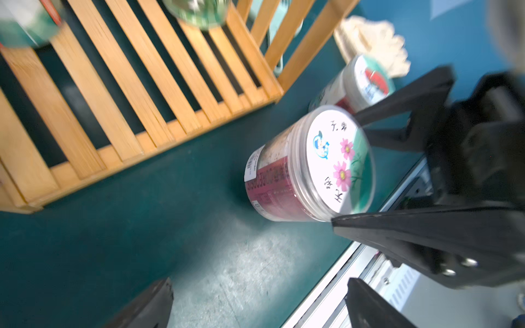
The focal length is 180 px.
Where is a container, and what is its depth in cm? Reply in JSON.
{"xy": [310, 173], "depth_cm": 12.0}
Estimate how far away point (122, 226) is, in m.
0.168
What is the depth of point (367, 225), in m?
0.113
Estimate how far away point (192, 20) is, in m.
0.211
